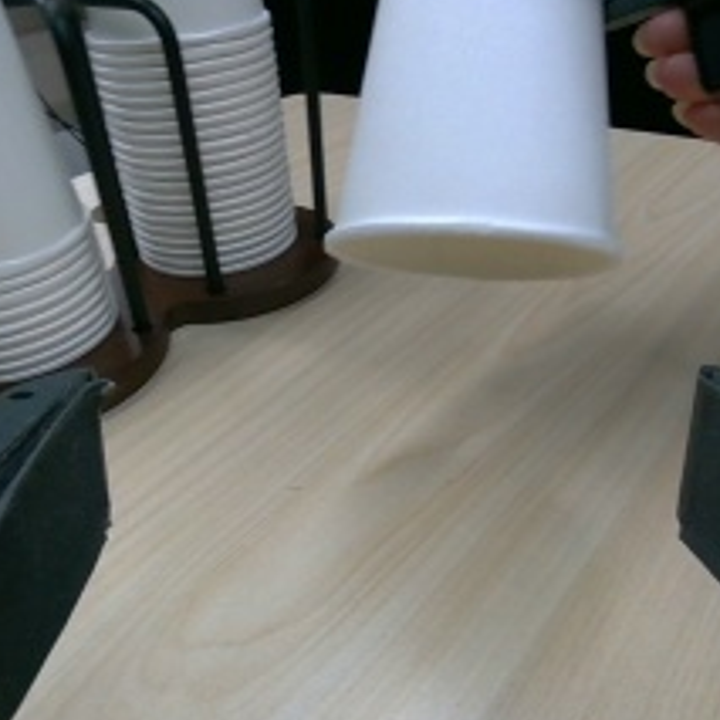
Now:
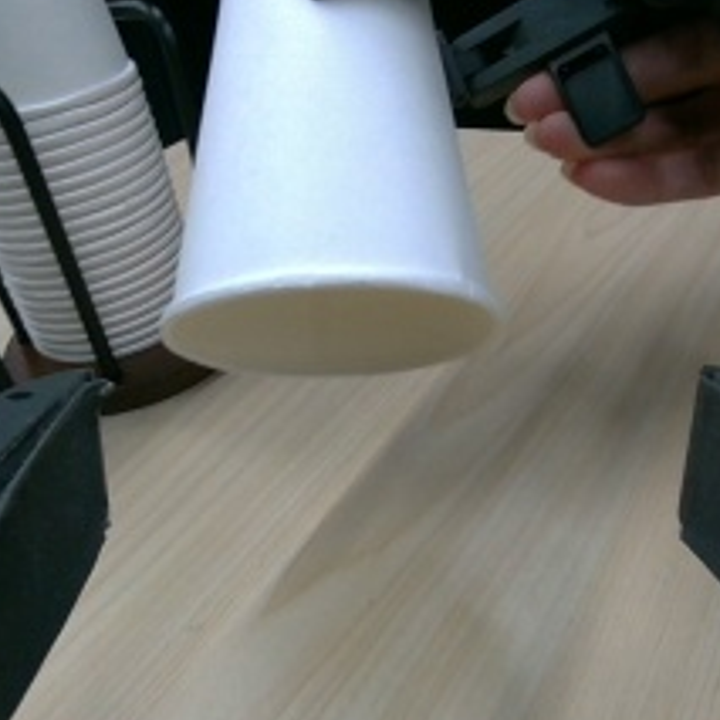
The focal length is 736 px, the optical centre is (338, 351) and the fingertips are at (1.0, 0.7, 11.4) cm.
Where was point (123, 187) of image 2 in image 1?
[246, 120]
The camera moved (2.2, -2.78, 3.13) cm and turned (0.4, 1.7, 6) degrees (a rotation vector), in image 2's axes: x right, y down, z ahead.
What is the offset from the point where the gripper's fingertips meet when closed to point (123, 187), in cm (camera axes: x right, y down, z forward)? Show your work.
Same point in image 1: (246, 120)
Lens distortion: small
With the camera's turn undone = (246, 120) rotated by (-0.4, -1.7, -6) degrees = (201, 137)
Shift in x = 201 - 123 = 78 px
Pixels from centre = 201 - 338 = -137 px
Depth = (focal length * move right - pixels from centre * move ahead) / shift = (736 * 2.2 - (-137) * 3.13) / 78 = (1619.2 - (-428.81)) / 78 = 2048.01 / 78 = 26.3 cm
Right of the camera = (x - centre x) * depth / focal length = (123 - 338) * 26.3 / 736 = -7.7 cm
Down from the camera = (y - centre y) * depth / focal length = (187 - 351) * 26.3 / 736 = -5.9 cm
From the fingertips = (right, down, depth) - fingertips = (-7.7, -5.9, 26.3) - (1.0, 0.7, 11.4) = (-8.7, -6.6, 14.9) cm
Between the fingers? no
